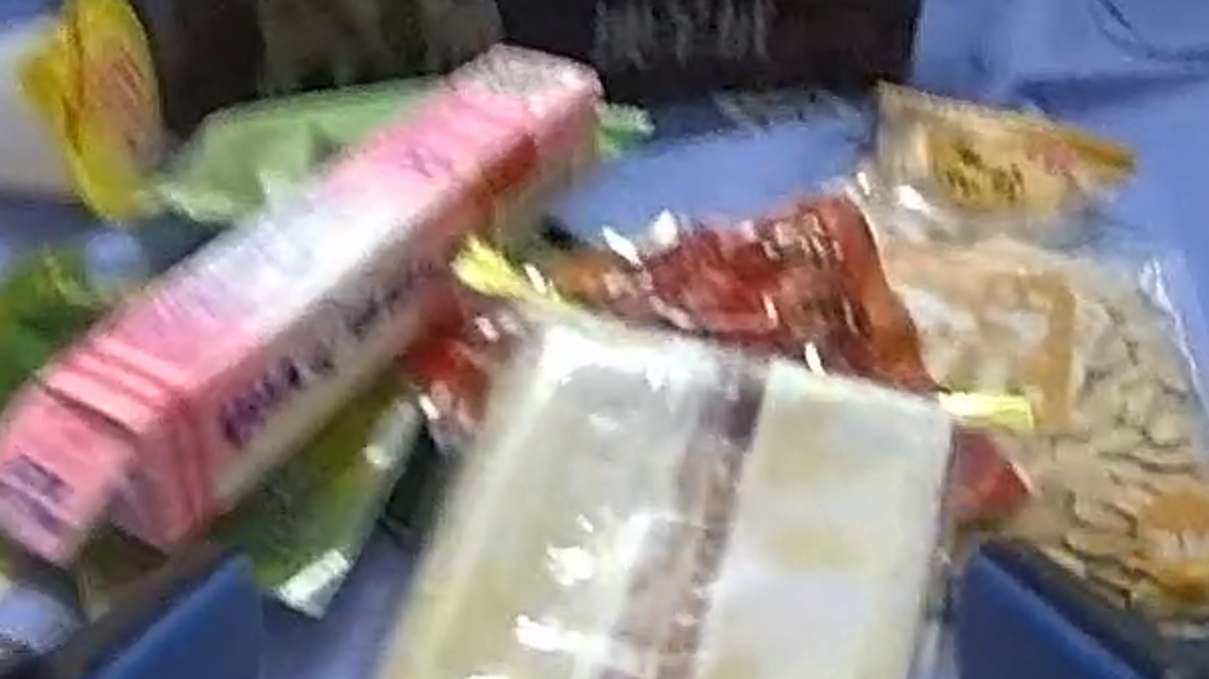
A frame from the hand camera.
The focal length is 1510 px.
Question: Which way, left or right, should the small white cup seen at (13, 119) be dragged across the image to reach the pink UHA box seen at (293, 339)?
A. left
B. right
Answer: B

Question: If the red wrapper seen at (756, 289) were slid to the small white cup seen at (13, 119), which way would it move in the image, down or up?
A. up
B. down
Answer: A

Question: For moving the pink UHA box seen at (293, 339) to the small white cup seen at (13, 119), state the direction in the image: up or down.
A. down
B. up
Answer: B

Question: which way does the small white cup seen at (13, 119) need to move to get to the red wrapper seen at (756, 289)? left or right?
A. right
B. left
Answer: A

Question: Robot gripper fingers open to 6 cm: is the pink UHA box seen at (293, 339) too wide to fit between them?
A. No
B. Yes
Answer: A

